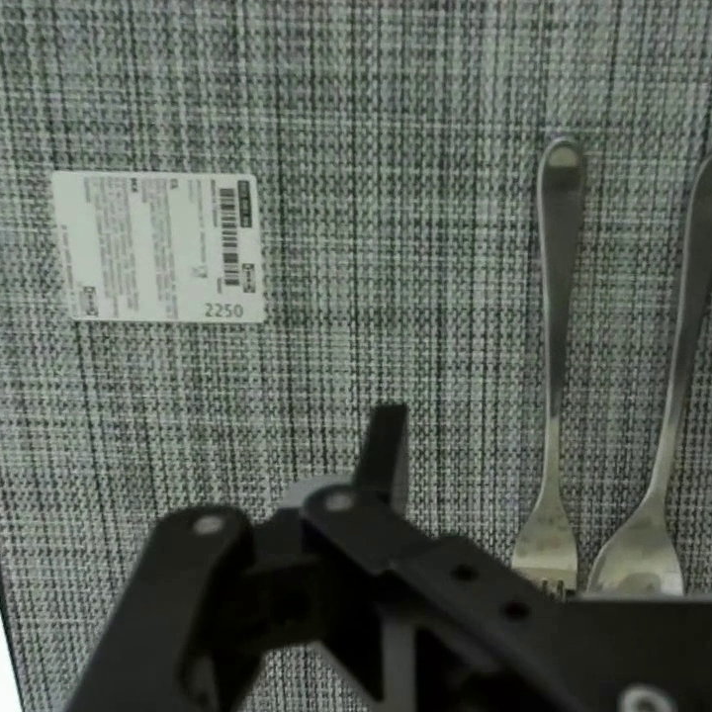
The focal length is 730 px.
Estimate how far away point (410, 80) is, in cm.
20.6
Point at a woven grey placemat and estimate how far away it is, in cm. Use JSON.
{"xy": [379, 247], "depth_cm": 21.9}
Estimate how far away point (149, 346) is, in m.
0.228
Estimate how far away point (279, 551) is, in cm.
11.2
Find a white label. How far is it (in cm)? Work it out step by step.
Pixel: (159, 247)
Opposite edges: (58, 246), (260, 246)
Span in the image = 260 - 58 = 202 px
Actual span: about 6.1 cm
Depth = focal length * actual span / span in the image = 730 * 6.1 / 202 = 22.0 cm
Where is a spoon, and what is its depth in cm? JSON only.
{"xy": [685, 346], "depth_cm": 22.3}
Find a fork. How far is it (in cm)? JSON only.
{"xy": [557, 297], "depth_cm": 22.0}
